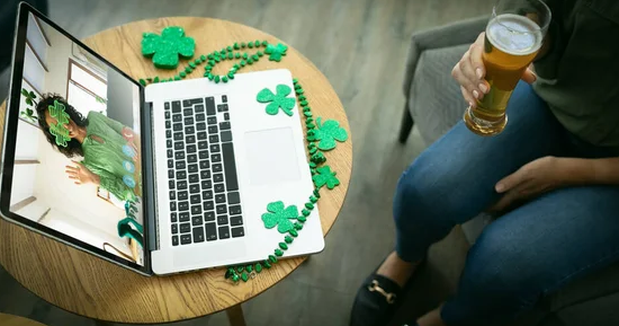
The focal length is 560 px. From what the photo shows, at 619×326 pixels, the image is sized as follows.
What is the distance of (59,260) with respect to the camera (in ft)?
3.38

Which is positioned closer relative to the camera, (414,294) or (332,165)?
(332,165)

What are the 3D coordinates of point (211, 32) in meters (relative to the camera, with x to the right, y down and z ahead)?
(-0.23, -0.31, 1.31)

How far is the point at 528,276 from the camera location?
3.58 ft

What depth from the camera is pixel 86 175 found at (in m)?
0.96

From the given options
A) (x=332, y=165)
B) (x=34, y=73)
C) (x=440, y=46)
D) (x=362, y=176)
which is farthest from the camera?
(x=362, y=176)

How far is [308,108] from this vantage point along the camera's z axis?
1.20 meters

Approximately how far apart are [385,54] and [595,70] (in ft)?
3.32

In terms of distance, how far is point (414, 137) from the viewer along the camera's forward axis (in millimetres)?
1847

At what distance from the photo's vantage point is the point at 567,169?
1.12 metres

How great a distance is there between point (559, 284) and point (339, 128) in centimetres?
53

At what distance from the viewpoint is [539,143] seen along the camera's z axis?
3.92 ft

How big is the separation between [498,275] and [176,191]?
66 cm

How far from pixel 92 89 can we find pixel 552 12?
90 centimetres

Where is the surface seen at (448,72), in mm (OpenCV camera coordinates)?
(350, -227, 1410)

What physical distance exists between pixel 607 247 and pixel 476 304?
11.1 inches

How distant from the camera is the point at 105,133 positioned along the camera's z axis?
1.04 metres

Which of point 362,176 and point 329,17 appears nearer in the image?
point 362,176

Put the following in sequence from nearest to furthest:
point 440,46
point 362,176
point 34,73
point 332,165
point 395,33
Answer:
point 34,73, point 332,165, point 440,46, point 362,176, point 395,33

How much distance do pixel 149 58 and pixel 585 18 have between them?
91 centimetres

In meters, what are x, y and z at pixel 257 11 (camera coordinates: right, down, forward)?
(-0.20, -0.57, 2.12)

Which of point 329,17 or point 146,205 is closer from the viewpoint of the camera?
point 146,205

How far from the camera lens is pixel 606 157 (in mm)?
1148
